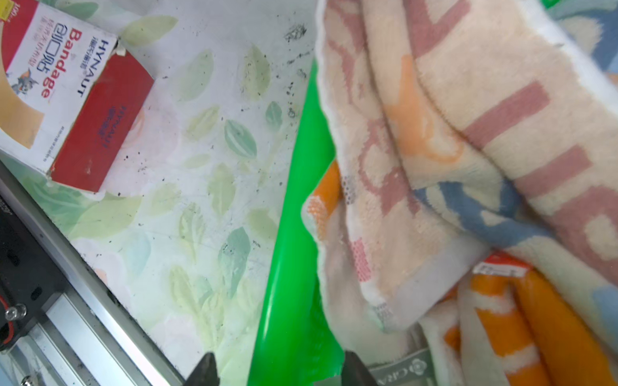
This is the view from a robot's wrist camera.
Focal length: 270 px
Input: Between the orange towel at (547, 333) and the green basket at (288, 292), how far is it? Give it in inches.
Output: I'd say 3.8 inches.
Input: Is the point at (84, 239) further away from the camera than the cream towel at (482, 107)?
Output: yes
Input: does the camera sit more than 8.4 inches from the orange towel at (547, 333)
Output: no
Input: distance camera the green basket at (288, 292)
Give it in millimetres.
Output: It's about 97 millimetres away.
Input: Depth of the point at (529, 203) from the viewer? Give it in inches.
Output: 4.8 inches from the camera.
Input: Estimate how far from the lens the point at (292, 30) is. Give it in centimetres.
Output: Maybe 22.9 centimetres.
